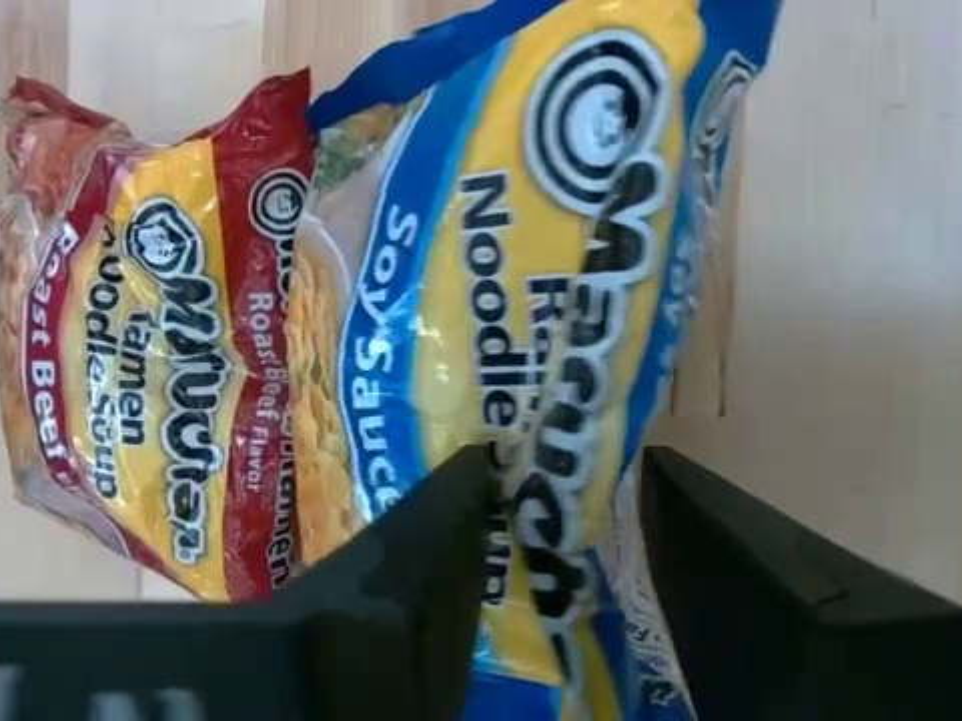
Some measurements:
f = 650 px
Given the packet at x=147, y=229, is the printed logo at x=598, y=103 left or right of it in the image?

Right

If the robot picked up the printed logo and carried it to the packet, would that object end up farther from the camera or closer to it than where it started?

Farther

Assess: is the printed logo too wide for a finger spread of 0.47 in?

Yep

